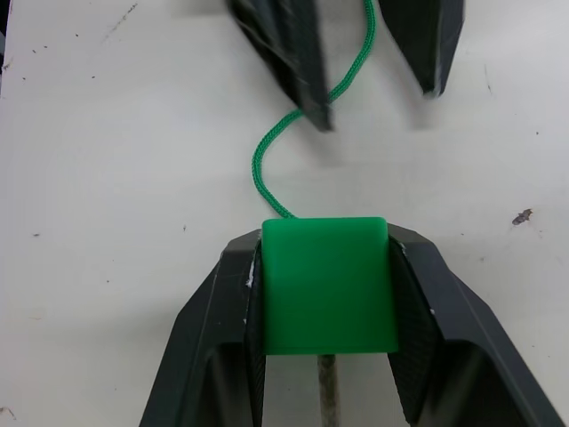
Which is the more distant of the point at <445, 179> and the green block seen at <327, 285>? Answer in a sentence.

The point at <445, 179> is further.

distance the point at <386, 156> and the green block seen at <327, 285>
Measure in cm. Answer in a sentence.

It comes to 5 centimeters.

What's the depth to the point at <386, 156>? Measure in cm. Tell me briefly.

About 11 centimeters from the camera.

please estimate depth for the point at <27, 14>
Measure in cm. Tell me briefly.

Roughly 13 centimeters from the viewpoint.

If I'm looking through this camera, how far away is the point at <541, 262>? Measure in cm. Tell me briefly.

Close to 10 centimeters.

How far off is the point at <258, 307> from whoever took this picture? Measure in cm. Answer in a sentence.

It's 7 centimeters away.

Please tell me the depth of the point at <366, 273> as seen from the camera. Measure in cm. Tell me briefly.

Roughly 8 centimeters.

